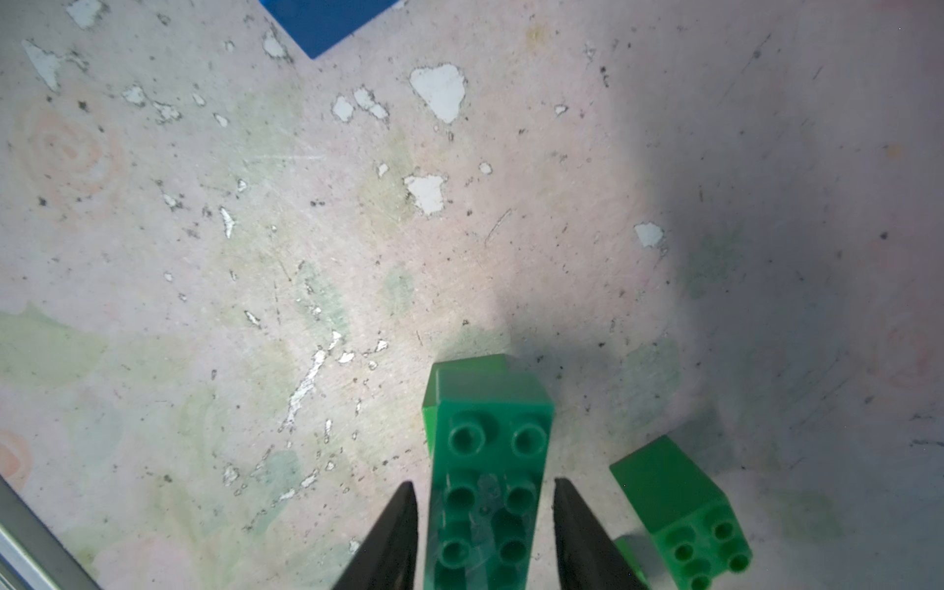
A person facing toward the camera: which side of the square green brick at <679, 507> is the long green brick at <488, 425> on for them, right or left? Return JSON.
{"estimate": "right"}
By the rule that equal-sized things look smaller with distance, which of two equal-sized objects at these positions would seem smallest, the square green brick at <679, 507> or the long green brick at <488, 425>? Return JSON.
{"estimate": "the square green brick"}
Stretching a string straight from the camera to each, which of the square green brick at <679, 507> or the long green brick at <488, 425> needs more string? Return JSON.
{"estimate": "the square green brick"}
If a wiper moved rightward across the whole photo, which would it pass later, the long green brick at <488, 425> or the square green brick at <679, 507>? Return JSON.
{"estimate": "the square green brick"}
